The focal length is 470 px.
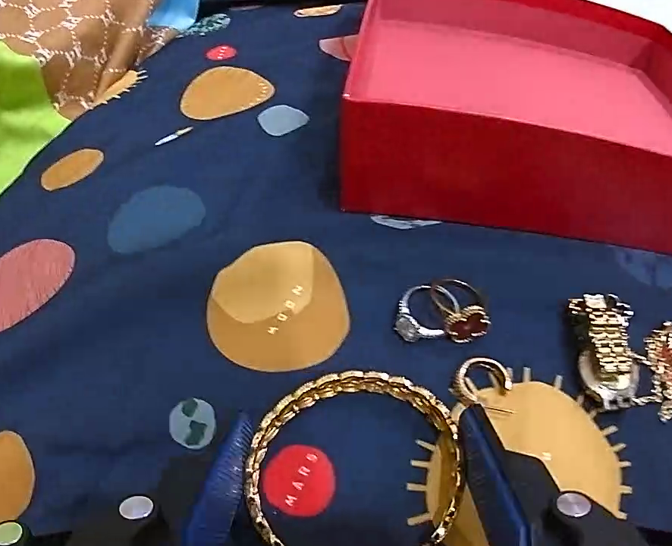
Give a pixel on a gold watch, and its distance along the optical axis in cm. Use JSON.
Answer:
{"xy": [602, 346], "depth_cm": 12.8}

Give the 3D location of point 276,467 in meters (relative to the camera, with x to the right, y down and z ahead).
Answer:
(-0.016, 0.052, 0.116)

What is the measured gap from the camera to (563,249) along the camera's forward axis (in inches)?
6.50

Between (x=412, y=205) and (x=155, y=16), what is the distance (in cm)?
27.2

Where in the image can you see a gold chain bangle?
(351, 400)

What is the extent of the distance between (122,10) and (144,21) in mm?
21

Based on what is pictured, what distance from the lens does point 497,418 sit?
0.411 feet

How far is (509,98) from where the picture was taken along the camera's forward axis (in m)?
0.246

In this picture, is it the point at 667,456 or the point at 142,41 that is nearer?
the point at 667,456

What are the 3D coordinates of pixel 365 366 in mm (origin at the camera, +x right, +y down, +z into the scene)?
(9, 28, 137)

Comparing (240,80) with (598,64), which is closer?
(240,80)

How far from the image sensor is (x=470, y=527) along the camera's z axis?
0.345 feet

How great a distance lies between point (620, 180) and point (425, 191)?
0.073 meters

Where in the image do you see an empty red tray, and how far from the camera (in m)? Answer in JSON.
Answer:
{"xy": [541, 180], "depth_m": 0.150}

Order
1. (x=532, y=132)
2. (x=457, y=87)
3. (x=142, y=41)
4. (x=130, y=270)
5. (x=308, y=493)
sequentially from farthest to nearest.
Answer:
1. (x=142, y=41)
2. (x=457, y=87)
3. (x=130, y=270)
4. (x=532, y=132)
5. (x=308, y=493)

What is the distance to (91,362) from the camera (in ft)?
0.436

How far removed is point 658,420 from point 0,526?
182 mm

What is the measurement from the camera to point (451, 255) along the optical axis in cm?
16.3

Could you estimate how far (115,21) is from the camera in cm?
27.2

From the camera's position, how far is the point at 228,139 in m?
0.214
